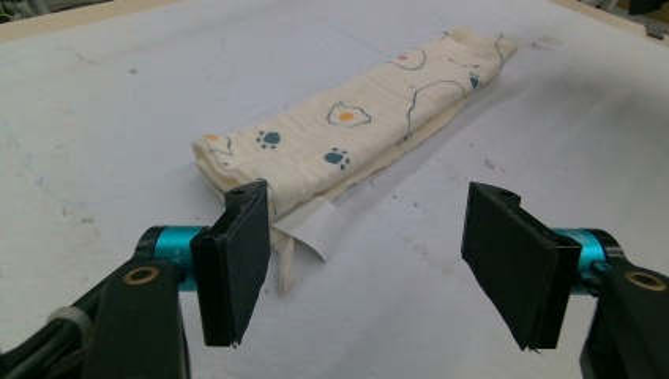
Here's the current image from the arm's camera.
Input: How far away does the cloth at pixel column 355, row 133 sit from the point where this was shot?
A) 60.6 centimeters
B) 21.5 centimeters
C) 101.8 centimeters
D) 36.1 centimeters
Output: B
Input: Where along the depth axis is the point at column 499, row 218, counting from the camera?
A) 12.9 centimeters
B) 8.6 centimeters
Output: B
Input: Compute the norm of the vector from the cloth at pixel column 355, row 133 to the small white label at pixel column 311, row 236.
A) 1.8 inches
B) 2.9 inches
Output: B
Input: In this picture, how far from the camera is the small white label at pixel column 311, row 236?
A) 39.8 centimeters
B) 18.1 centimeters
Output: B
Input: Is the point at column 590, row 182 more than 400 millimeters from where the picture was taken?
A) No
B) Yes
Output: A
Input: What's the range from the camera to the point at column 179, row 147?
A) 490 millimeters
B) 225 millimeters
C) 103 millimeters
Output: B
